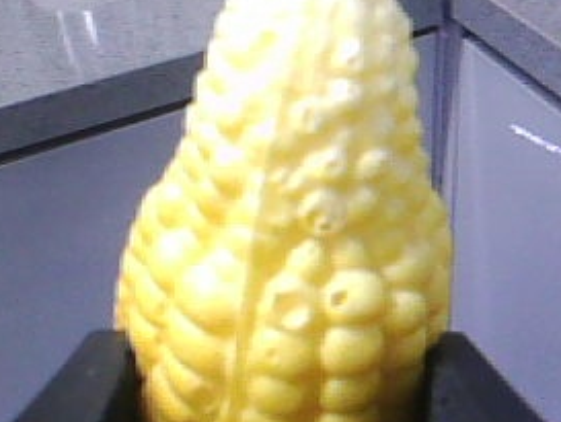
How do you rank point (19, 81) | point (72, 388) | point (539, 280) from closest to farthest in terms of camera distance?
1. point (72, 388)
2. point (19, 81)
3. point (539, 280)

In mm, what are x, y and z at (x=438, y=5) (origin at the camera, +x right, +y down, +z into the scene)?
(140, -180, 884)

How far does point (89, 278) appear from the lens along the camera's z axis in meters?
0.899

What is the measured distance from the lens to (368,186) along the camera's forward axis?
0.104 metres

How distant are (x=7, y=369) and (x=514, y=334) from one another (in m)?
0.470

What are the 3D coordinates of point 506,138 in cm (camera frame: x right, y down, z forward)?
(19.8, -6.3, 88.5)

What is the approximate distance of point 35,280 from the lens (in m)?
0.876

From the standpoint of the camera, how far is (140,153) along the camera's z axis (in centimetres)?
83.6

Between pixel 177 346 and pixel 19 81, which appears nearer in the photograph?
pixel 177 346

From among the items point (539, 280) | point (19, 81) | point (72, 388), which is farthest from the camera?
point (539, 280)

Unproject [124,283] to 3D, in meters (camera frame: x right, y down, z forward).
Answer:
(-0.018, 0.008, 0.118)

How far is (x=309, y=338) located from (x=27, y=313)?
826 mm

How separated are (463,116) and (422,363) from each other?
84.7cm

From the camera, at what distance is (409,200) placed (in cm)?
10.8

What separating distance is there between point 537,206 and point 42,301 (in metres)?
0.434

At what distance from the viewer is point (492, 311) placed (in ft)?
3.309

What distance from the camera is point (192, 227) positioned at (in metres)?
0.107

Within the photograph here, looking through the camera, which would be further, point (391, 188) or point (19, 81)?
point (19, 81)

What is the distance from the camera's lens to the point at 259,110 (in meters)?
0.101

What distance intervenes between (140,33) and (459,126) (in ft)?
1.030

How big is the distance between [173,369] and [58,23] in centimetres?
78.8

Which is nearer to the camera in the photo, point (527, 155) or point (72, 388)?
point (72, 388)

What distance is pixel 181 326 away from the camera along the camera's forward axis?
0.106m
